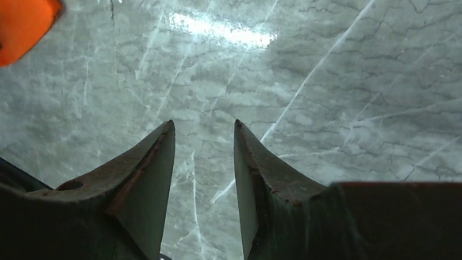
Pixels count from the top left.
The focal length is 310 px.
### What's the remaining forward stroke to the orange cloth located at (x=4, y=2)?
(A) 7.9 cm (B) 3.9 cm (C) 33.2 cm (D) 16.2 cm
D

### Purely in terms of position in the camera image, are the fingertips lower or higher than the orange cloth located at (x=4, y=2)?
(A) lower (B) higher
A

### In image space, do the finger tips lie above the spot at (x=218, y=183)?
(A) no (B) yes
B

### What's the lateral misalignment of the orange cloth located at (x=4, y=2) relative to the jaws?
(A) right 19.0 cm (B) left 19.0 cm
B

